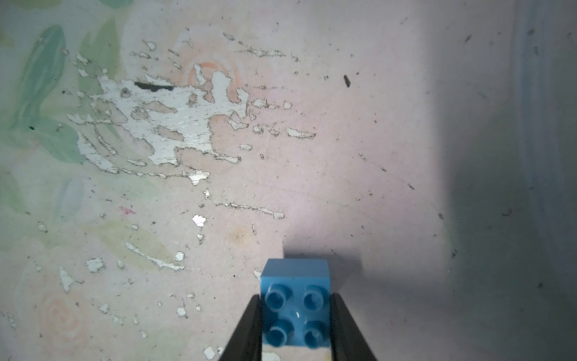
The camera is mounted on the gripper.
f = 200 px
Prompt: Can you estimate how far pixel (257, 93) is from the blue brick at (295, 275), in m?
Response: 0.091 m.

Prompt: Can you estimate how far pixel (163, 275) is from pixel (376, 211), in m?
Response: 0.135 m.

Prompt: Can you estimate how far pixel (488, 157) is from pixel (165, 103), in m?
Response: 0.182 m.

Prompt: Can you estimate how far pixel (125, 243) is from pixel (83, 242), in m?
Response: 0.029 m.

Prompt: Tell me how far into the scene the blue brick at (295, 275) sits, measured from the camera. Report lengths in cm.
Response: 9.0 cm.

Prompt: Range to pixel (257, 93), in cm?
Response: 11.4 cm.

